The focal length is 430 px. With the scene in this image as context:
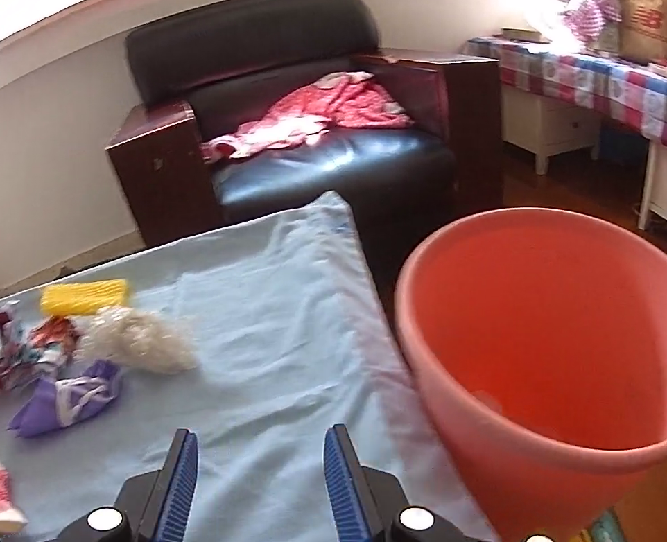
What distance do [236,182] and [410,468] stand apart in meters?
0.825

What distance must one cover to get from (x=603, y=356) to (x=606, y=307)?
0.156 ft

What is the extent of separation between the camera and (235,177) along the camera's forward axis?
3.086 feet

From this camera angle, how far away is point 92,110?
4.060 feet

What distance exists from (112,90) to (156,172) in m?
0.747

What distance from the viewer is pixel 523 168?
1.672 meters

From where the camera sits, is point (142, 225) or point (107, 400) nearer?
point (107, 400)

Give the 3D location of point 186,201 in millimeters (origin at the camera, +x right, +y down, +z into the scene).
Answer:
(-290, -146, 821)

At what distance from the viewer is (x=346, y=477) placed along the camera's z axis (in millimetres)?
93

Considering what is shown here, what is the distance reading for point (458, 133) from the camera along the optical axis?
954 mm

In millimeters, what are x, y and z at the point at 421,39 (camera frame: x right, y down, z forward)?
(397, -959, 1560)

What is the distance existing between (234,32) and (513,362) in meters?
1.241

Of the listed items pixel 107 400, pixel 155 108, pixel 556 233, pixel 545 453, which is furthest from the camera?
pixel 155 108

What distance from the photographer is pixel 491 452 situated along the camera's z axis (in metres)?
0.180

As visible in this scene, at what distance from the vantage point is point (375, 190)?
93.1cm

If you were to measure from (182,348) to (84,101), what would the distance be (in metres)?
1.354

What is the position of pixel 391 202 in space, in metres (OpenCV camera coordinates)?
(0.133, -0.155, 0.959)

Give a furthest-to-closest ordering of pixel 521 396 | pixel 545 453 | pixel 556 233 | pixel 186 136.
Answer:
pixel 186 136 > pixel 521 396 > pixel 556 233 > pixel 545 453

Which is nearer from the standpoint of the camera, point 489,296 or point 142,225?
point 489,296

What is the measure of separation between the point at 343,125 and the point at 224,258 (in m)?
0.837

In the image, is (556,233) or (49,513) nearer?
(49,513)

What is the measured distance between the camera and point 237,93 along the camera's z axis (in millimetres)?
1193

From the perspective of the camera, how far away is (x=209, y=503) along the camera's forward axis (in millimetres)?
196
